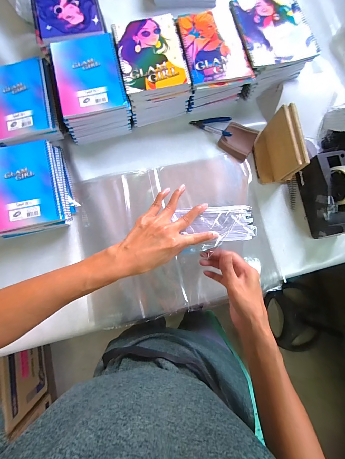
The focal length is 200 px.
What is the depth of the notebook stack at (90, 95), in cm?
52.9
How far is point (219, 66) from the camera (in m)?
0.490
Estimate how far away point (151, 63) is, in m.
0.482
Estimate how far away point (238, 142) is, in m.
0.562
